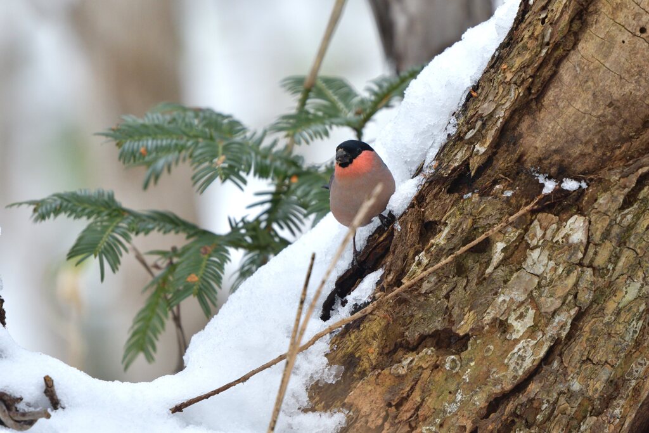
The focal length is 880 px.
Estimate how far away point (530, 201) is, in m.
0.827
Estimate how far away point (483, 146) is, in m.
0.855
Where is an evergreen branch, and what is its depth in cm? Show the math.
Position in the image: (107, 224)
Endpoints: (9, 205), (224, 238)
Size in pixels = √((224 - 9)² + (238 - 205)²) = 218 px
Physical size ≈ 29.4 cm
Distance = focal length × physical size / size in pixels = 880 × 29.4 / 218 = 118.7 cm
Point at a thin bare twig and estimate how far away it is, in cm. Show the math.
Position in the image: (367, 308)
Endpoints: (172, 412), (541, 196)
Size in pixels = √((541 - 172)² + (412 - 196)²) = 428 px
Physical size ≈ 39.3 cm
Distance = focal length × physical size / size in pixels = 880 × 39.3 / 428 = 80.8 cm
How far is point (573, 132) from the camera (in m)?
0.834
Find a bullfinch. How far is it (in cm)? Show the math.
Position in the image: (359, 182)
Endpoints: (355, 255), (359, 141)
Size in pixels = √((359 - 355)² + (255 - 141)²) = 114 px
Physical size ≈ 12.0 cm
Distance = focal length × physical size / size in pixels = 880 × 12.0 / 114 = 92.6 cm
